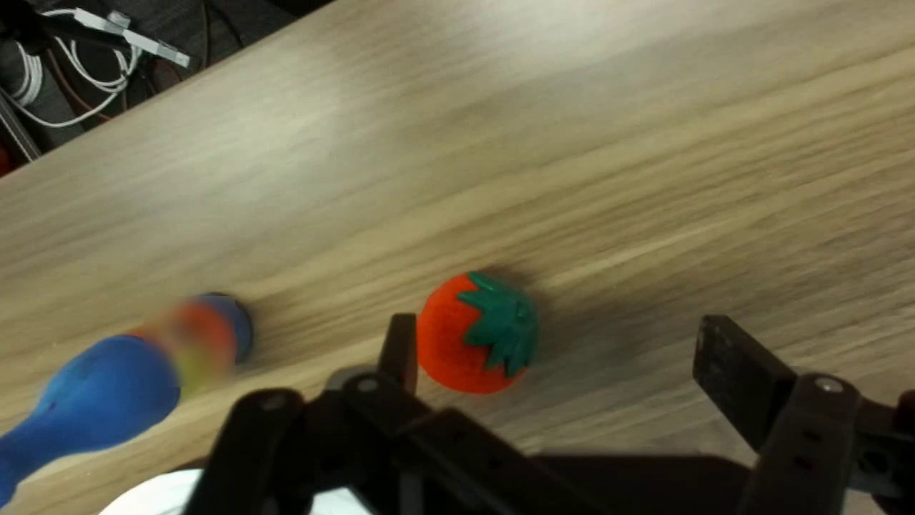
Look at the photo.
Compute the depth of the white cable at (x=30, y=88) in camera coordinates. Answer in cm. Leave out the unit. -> 134.1
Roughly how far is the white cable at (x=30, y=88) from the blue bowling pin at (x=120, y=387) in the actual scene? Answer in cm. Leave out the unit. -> 162.0
